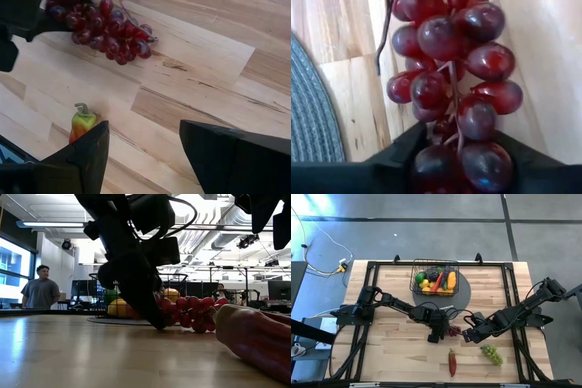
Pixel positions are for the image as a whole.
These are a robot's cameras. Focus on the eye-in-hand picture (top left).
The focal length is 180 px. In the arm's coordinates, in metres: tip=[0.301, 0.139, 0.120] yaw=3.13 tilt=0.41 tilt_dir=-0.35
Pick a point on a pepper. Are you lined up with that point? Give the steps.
Pepper: at (82, 123)
Where the gripper would land: (176, 91)
Offset right in the picture ≈ -0.116 m
Offset up in the picture ≈ -0.045 m
Picture right, in the arm's axes = (cos(yaw), sin(yaw)) = (cos(3.13), sin(3.13)) = (-1.000, 0.012)
Picture up, in the arm's axes = (-sin(yaw), cos(yaw)) = (-0.012, -1.000)
Move = offset right * picture right + offset up * picture up = -0.116 * (-1.000, 0.012) + (-0.045) * (-0.012, -1.000) = (0.117, 0.044) m
Goal = tip + move = (0.301, 0.139) + (0.117, 0.044) = (0.418, 0.183) m
Length of the move = sqrt(0.117^2 + 0.044^2) = 0.125 m
Lined up (within 0.02 m)? 0.125 >= 0.02, so no
